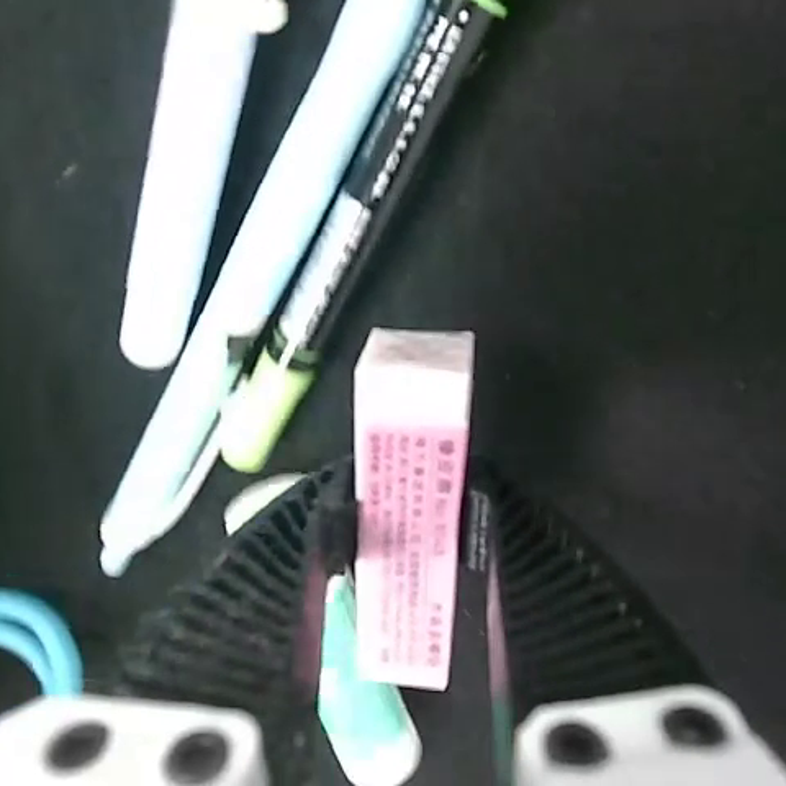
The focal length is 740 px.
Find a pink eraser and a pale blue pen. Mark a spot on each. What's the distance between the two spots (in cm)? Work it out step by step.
Pink eraser: pixel (408, 541), depth ≈ 12.8 cm
Pale blue pen: pixel (254, 311), depth ≈ 13.9 cm
Difference across the image ≈ 5.1 cm
Depth difference = 13.9 - 12.8 = 1.1 cm
Total distance = √(difference across the image² + depth difference²) = √(5.1² + 1.1²) = 5.2 cm
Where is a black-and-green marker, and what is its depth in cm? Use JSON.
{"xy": [370, 197], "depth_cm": 12.9}
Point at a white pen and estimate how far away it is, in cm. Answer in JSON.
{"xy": [189, 182], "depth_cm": 12.8}
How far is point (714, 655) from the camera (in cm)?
17.5
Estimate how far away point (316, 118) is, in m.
0.123
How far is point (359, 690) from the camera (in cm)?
16.4
